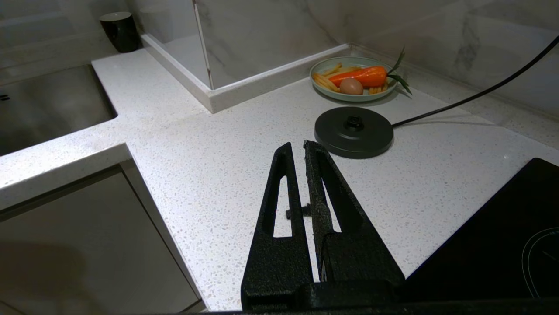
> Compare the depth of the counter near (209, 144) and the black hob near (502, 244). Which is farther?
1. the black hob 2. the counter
2
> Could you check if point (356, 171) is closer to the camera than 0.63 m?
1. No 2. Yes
2
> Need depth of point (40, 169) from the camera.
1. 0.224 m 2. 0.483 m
2
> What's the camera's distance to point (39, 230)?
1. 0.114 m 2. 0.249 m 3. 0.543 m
3
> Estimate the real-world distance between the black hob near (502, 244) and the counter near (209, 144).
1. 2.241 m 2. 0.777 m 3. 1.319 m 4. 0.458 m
4
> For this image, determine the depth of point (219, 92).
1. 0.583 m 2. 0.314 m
1
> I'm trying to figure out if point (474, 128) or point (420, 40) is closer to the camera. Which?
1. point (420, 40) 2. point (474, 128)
2
